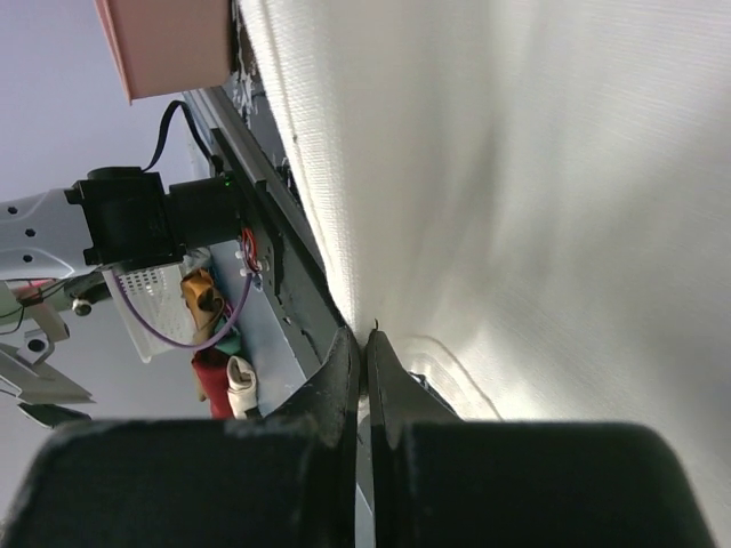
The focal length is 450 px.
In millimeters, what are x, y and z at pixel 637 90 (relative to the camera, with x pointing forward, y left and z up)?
(94, -57, 40)

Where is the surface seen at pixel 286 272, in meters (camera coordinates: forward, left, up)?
(0.378, 0.071, 0.006)

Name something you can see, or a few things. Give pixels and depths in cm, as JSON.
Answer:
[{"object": "raised cloth", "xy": [513, 171], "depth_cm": 13.2}]

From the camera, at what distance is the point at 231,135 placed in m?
0.435

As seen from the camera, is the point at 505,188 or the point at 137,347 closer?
the point at 505,188

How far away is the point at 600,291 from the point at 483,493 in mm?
99

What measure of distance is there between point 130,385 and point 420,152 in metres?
1.292

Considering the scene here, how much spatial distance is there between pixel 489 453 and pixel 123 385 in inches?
54.01

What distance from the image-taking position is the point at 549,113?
4.56 inches

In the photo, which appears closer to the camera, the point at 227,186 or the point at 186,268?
the point at 227,186

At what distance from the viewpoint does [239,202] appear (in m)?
0.420

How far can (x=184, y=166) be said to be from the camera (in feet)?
2.338

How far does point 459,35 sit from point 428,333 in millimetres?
101

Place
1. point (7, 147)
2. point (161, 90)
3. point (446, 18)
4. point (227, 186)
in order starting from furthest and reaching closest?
point (7, 147)
point (227, 186)
point (161, 90)
point (446, 18)

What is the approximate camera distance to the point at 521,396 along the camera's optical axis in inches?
6.03

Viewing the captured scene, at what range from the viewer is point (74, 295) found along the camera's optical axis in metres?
1.301

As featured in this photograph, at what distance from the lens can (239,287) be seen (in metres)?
0.614

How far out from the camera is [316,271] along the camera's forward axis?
0.326 metres
